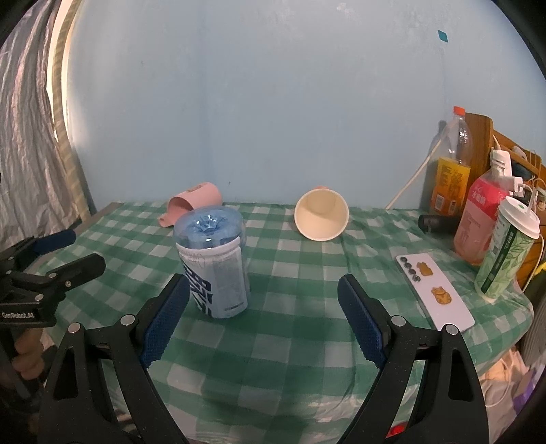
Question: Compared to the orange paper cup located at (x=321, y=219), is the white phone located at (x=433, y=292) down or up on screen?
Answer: down

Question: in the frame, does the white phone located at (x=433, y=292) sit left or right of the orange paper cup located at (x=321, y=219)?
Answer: right

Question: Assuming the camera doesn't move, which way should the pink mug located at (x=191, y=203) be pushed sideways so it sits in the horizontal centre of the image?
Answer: right

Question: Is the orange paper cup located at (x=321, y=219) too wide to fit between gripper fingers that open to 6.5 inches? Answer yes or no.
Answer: no

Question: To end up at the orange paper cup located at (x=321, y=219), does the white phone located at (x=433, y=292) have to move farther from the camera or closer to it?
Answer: farther

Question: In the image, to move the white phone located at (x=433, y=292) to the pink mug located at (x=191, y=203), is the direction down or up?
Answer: up

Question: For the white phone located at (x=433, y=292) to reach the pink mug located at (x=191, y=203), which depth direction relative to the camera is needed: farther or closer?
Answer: farther

